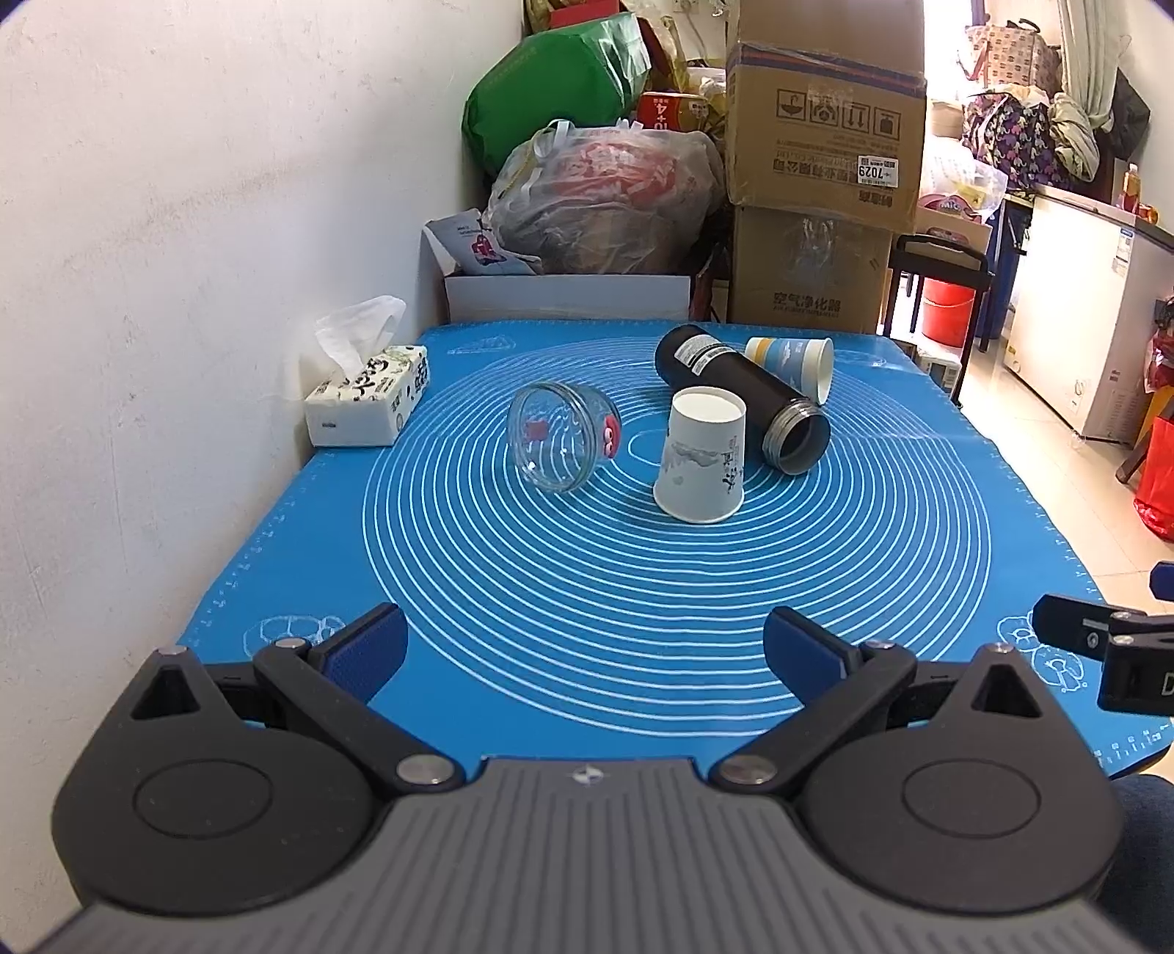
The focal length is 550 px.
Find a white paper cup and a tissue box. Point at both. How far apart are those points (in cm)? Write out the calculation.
White paper cup: at (703, 461), depth ≈ 36.0 cm
Tissue box: at (365, 412), depth ≈ 46.0 cm
Difference across the image ≈ 28.1 cm
Depth difference = 46.0 - 36.0 = 10.0 cm
Distance = sqrt(difference across the image^2 + depth difference^2) = sqrt(28.1^2 + 10.0^2) = 29.8 cm
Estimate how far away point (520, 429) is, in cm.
41.4
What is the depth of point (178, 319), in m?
0.300
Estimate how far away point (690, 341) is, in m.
0.506
